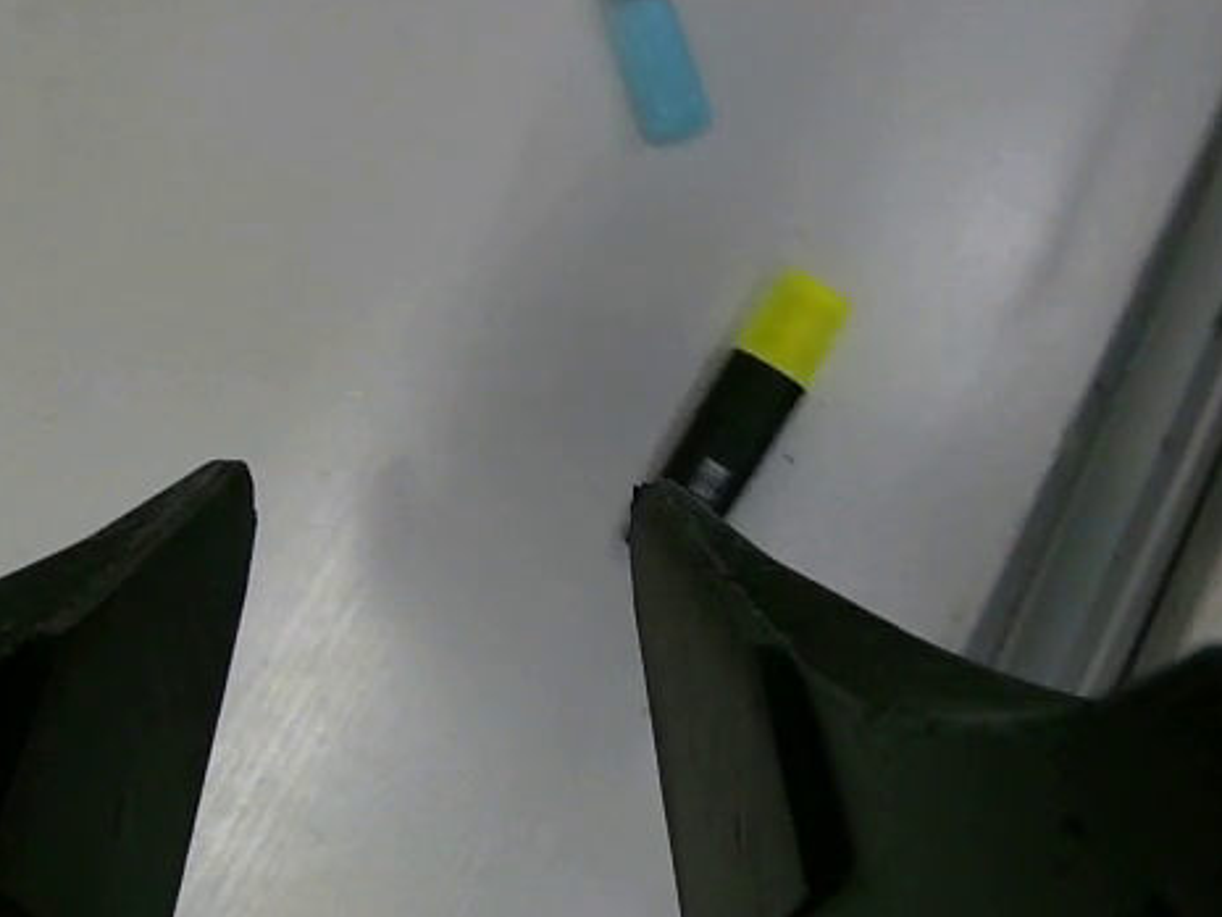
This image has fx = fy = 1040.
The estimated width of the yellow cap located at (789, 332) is 2.6 cm.
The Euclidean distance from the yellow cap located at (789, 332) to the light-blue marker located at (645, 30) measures 11.0 cm.
